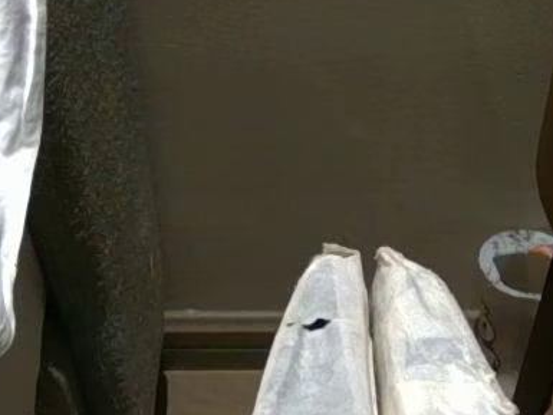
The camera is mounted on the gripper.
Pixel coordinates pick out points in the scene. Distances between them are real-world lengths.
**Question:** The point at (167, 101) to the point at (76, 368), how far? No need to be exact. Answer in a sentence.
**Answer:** The real-world distance between the point at (167, 101) and the point at (76, 368) is approximately 11 in.

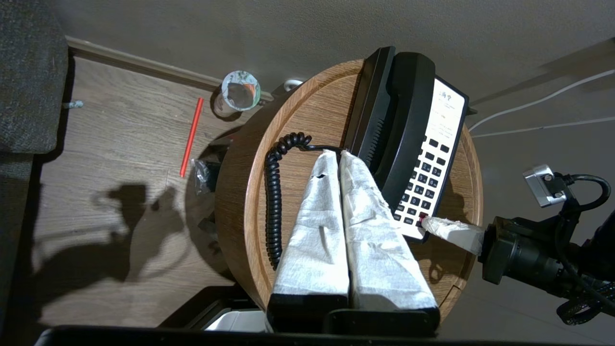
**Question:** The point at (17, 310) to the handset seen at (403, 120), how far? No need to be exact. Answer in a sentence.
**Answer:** The real-world distance between the point at (17, 310) and the handset seen at (403, 120) is approximately 37 in.

